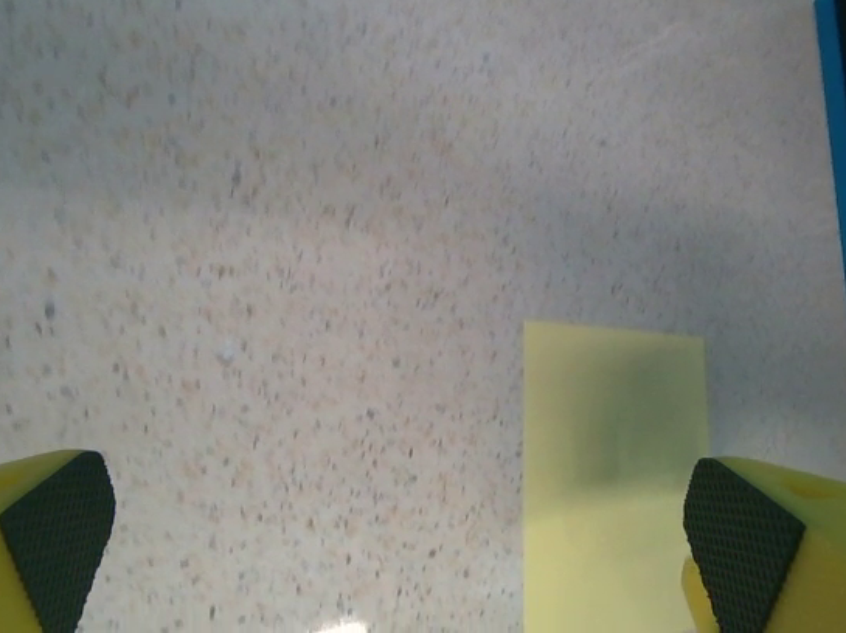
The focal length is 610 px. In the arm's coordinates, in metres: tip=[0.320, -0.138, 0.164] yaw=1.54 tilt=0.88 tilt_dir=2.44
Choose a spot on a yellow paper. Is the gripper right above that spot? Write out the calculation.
Yellow paper: at (615, 399)
Spot straight below the gripper: (141, 414)
Error right in the picture ~ 0.279 m
Error up in the picture ~ 0.000 m
Picture right, in the arm's axes = (cos(yaw), sin(yaw)) = (cos(1.54), sin(1.54)) = (0.031, 1.000)
Picture up, in the arm's axes = (-sin(yaw), cos(yaw)) = (-1.000, 0.031)
Move = error right * picture right + error up * picture up = 0.279 * (0.031, 1.000) + 0.000 * (-1.000, 0.031) = (0.009, 0.279) m
Goal = tip + move = (0.320, -0.138) + (0.009, 0.279) = (0.329, 0.141) m
Distance to move = sqrt(0.009**2 + 0.279**2) = 0.279 m
Lined up (within 0.02 m)? 0.279 >= 0.02, so no
